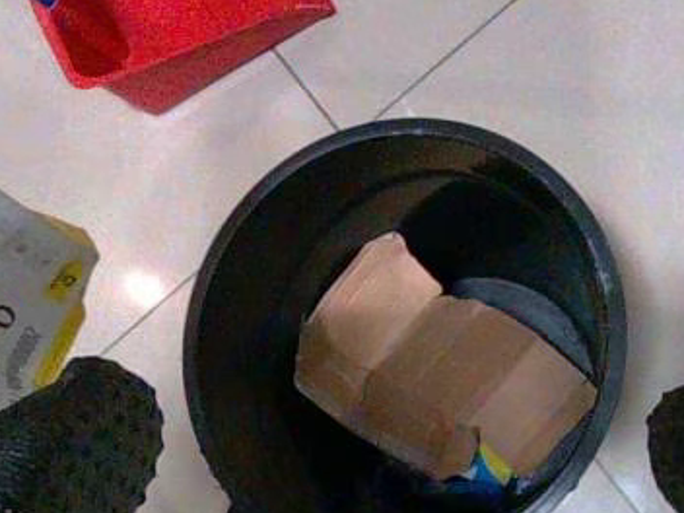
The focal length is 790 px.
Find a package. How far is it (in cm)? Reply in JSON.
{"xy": [432, 376], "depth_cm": 59.8}
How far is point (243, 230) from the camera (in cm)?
48.1
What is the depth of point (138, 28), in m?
0.814
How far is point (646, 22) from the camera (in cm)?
63.6
